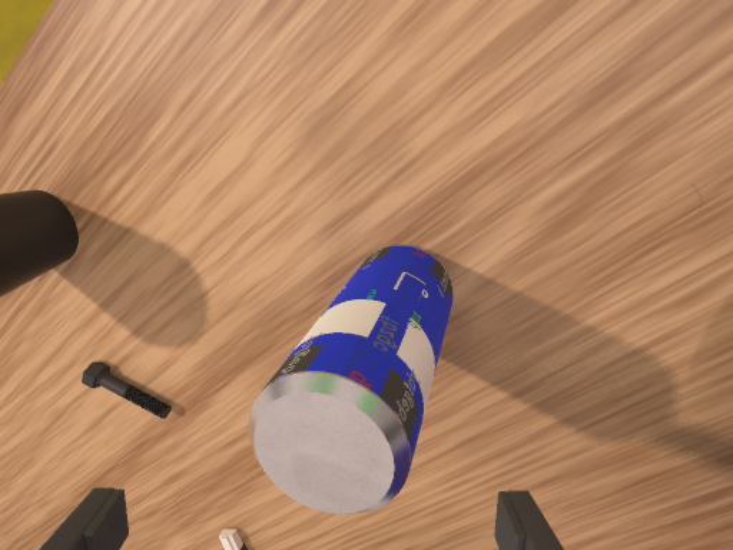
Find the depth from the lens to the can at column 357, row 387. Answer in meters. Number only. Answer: 0.147
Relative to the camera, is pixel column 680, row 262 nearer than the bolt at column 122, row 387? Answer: yes
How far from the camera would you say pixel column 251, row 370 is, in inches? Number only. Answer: 12.7
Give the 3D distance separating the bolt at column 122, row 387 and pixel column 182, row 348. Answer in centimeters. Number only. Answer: 5.4
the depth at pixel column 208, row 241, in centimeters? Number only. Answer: 29.7
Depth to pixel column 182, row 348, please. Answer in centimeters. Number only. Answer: 33.1
